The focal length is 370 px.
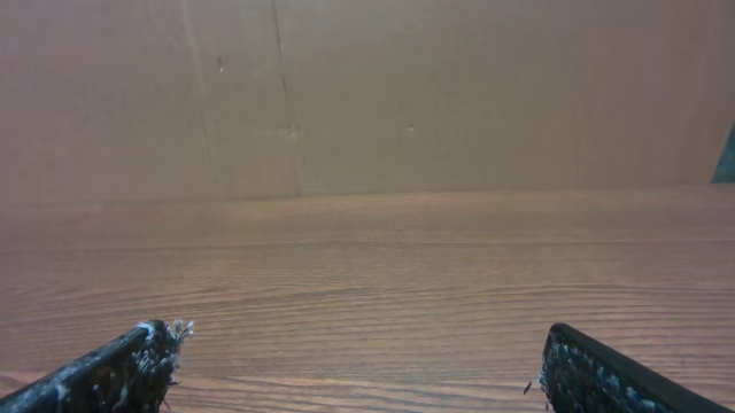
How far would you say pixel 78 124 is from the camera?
63.7 centimetres

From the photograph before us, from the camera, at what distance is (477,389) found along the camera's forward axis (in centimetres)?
28.7

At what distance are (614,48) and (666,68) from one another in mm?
82

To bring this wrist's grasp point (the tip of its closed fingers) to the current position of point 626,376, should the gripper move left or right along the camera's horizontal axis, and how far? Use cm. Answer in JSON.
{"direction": "right", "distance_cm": 4.8}

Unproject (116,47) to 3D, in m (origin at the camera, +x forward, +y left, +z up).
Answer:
(0.578, 0.388, 0.247)

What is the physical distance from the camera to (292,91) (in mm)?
585

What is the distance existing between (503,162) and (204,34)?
50.6 centimetres

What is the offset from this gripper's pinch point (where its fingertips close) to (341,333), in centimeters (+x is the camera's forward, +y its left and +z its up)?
(25.7, 2.1, -8.7)

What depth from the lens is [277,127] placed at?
0.61m

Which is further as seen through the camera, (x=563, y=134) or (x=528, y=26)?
(x=563, y=134)

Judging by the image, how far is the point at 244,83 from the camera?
0.59 meters

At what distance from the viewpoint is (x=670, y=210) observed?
1.694 feet

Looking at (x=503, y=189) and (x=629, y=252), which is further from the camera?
(x=503, y=189)

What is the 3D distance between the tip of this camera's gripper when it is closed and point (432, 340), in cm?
26.5

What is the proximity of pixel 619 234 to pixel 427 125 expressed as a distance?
11.89 inches

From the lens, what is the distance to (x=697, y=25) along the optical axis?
503 mm

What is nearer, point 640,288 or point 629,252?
point 640,288

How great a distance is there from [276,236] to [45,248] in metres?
0.35

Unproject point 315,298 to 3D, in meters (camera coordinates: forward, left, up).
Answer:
(0.401, 0.053, -0.101)

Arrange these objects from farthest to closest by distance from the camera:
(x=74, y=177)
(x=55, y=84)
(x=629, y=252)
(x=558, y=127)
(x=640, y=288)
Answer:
(x=74, y=177) → (x=55, y=84) → (x=558, y=127) → (x=629, y=252) → (x=640, y=288)

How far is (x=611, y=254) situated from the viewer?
0.43 metres

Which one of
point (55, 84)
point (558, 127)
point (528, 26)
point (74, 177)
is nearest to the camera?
point (528, 26)

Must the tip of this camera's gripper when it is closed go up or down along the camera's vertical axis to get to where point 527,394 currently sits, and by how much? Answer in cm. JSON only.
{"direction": "down", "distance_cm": 10.9}

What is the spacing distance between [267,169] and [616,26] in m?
0.56

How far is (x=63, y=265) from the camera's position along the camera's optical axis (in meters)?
0.50

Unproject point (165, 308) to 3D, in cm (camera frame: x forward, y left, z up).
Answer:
(40.3, 21.6, -11.3)

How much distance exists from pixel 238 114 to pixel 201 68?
87 mm
